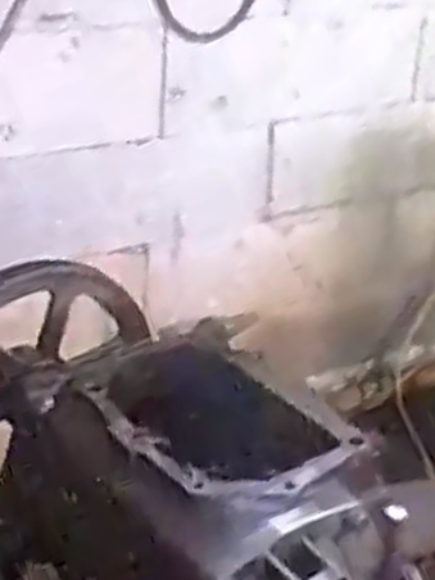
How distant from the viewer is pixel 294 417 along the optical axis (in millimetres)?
770

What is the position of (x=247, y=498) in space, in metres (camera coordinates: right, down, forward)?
(0.018, 0.129, 0.634)

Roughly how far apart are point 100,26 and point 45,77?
0.390 feet

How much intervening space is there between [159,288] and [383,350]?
24.35 inches

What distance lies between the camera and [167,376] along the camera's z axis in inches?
29.41

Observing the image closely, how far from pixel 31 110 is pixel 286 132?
503mm

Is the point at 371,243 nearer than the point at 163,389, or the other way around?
the point at 163,389

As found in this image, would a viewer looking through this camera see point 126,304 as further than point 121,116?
No

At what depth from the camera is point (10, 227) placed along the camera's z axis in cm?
165.2

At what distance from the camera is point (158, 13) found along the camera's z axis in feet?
5.157

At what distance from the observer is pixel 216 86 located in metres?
1.708

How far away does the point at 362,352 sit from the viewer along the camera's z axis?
7.172 feet

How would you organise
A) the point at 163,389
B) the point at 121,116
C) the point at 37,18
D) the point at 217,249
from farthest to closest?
the point at 217,249, the point at 121,116, the point at 37,18, the point at 163,389

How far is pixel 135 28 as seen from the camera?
1552 millimetres

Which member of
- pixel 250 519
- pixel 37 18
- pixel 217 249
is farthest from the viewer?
pixel 217 249

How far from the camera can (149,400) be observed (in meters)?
0.748

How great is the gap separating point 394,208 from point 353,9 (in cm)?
44.2

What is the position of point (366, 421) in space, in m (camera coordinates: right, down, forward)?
(0.326, 0.286, 2.216)

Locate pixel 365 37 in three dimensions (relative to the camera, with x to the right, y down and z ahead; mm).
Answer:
(276, -471, 1826)

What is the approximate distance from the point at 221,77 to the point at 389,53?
1.221ft

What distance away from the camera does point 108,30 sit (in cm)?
153.1

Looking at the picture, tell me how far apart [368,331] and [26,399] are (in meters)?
1.492
